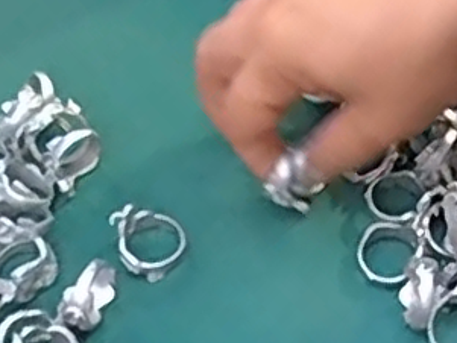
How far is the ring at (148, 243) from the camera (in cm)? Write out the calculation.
Opposite edges: (115, 243), (187, 243)
Actual size ≈ 2.8 cm
Size in the image = 187 - 115 = 72 px
Focal length ≈ 860 px
Depth = focal length · actual size / size in the image = 860 · 2.8 / 72 = 33.4 cm
